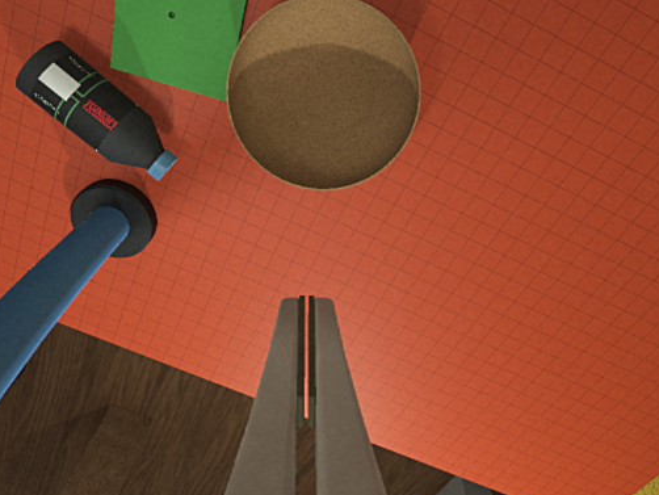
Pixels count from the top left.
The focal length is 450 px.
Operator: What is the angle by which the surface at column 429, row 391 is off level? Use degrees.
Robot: roughly 0 deg
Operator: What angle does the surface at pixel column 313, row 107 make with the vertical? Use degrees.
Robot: roughly 90 deg
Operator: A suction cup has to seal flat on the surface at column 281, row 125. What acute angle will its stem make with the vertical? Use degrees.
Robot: roughly 31 deg
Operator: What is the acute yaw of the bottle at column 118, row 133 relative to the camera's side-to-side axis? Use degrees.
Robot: roughly 44 deg
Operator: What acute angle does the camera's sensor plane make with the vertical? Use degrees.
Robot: roughly 60 deg
